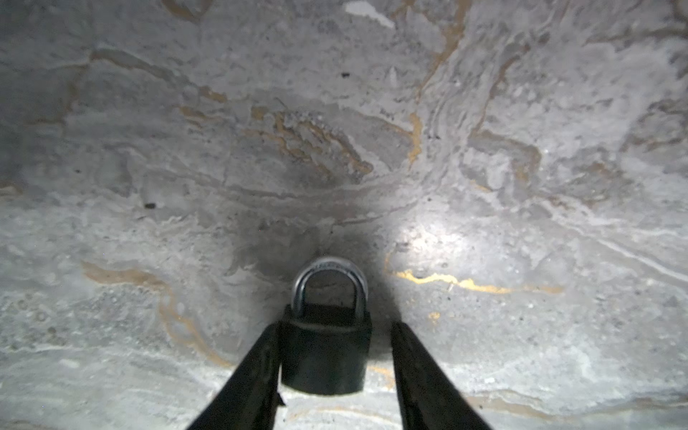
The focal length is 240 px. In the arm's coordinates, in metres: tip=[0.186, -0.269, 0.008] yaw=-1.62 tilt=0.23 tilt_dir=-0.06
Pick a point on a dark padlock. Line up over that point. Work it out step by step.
Dark padlock: pixel (323, 353)
Where the gripper would land: (336, 340)
Gap right in the picture ~ -0.004 m
Gap up in the picture ~ 0.006 m (measured in the arm's xy plane; from this camera angle, the point appears below the landing spot)
Picture right, in the arm's axes = (cos(yaw), sin(yaw)) = (cos(-1.62), sin(-1.62)) = (-0.049, -0.999)
Picture up, in the arm's axes = (-sin(yaw), cos(yaw)) = (0.999, -0.049)
Move = gap right * picture right + gap up * picture up = -0.004 * (-0.049, -0.999) + 0.006 * (0.999, -0.049) = (0.006, 0.004) m
Goal = tip + move = (0.186, -0.269) + (0.006, 0.004) = (0.192, -0.265) m
Length of the move = sqrt(0.006**2 + 0.004**2) = 0.007 m
Lined up already (within 0.02 m)? 0.007 < 0.02, so yes
